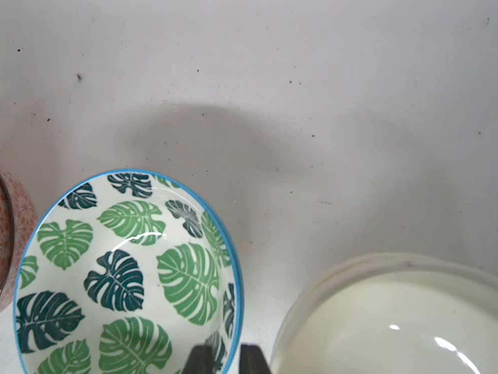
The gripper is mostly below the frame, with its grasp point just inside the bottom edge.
From the end effector fingertips to the green leaf bowl at (130, 284) it is 0.132 meters.
